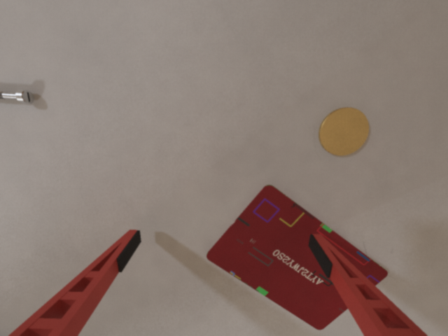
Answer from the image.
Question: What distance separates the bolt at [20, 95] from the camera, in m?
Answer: The depth is 0.086 m.

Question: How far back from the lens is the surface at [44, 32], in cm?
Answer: It's 8.5 cm away.

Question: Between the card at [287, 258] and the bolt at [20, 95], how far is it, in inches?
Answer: Close to 5.7 in.

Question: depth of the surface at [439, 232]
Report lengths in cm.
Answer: The surface at [439, 232] sits about 10.4 cm away.

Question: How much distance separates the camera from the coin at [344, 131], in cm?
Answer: It's 9.0 cm away.

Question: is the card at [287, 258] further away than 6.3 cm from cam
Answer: yes

